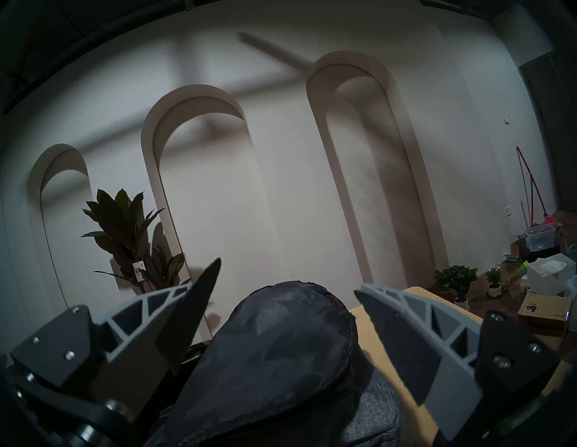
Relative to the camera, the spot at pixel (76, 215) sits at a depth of 160.0cm.
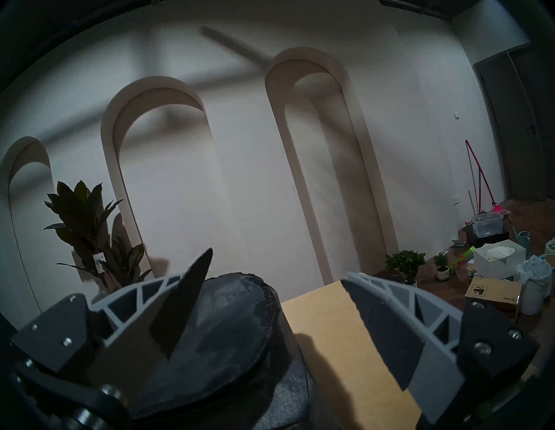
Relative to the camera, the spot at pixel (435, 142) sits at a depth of 191.1cm.
